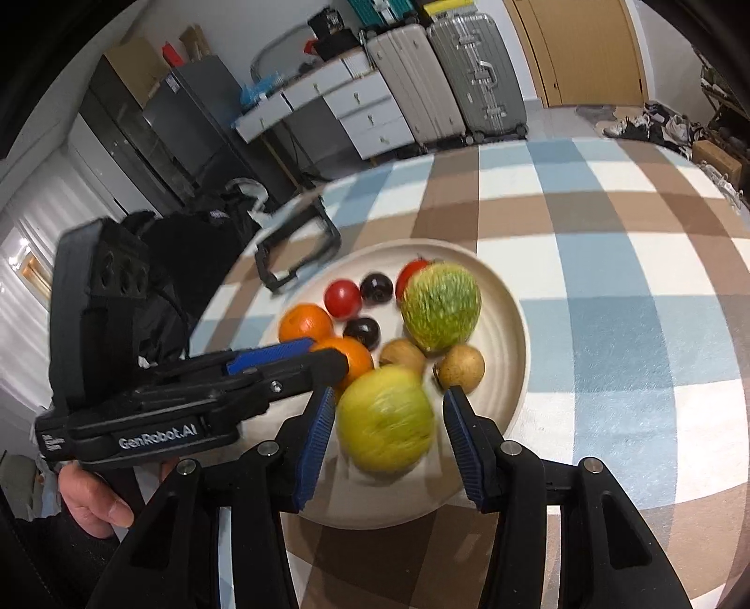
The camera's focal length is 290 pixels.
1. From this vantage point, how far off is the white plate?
14.0 cm
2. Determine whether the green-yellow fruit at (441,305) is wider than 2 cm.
yes
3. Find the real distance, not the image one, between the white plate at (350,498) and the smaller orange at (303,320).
11.4 cm
